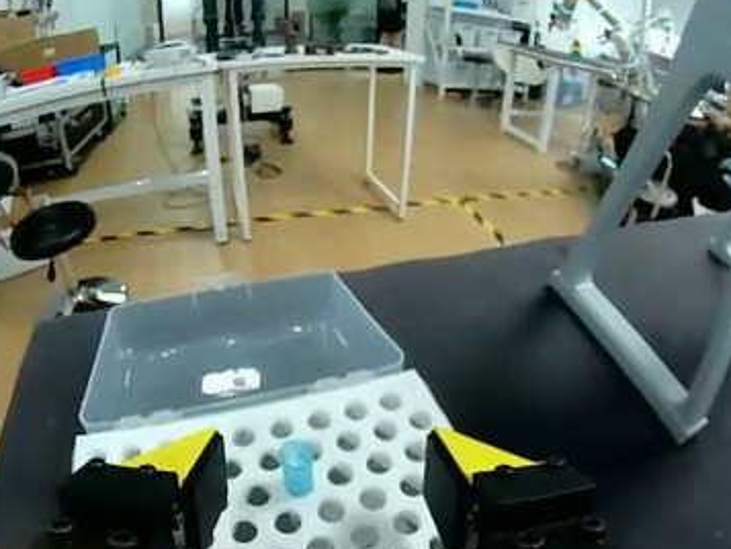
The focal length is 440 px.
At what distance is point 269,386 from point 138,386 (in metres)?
0.071

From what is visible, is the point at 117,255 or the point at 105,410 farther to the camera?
the point at 117,255

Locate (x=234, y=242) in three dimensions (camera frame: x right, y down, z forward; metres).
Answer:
(-0.547, -0.133, 1.768)

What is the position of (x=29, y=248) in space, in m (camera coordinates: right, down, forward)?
(-1.001, -0.077, 1.022)

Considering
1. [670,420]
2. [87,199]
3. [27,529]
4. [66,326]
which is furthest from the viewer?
[87,199]

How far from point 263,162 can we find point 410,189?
89.9 cm

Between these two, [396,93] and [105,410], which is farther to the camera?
[396,93]

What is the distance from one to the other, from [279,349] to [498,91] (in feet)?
15.568

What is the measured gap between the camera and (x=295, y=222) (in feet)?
6.324

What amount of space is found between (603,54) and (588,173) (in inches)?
66.38

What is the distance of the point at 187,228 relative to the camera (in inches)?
72.84

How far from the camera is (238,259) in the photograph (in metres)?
1.675

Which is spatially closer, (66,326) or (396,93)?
(66,326)

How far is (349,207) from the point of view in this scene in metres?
2.064

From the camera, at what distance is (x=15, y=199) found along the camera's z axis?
4.480 ft

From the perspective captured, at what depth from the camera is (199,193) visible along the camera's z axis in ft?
6.969

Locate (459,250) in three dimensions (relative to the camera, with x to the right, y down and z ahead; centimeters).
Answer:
(40.0, -9.8, 181.6)

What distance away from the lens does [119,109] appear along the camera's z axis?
3.306 m

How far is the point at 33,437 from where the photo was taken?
177 mm

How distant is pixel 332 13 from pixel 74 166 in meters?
3.947

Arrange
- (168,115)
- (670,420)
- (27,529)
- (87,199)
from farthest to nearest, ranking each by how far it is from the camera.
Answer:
(168,115), (87,199), (670,420), (27,529)

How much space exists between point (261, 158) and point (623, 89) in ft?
6.873

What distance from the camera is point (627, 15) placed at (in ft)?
14.227
